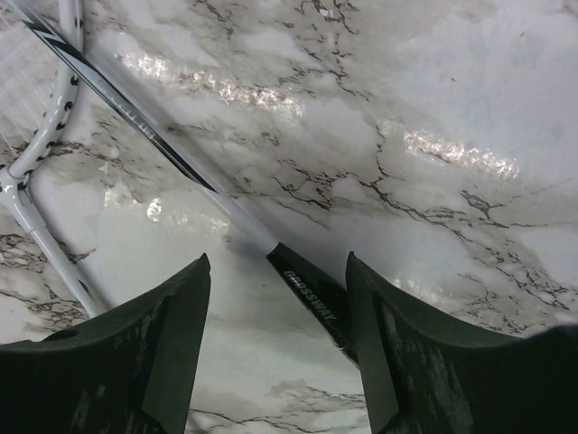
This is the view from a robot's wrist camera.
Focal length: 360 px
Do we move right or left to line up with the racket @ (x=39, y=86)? left
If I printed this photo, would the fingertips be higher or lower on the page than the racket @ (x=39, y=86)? lower
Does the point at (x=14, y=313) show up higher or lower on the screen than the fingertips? lower
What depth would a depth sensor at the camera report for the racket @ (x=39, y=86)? 6.1 in
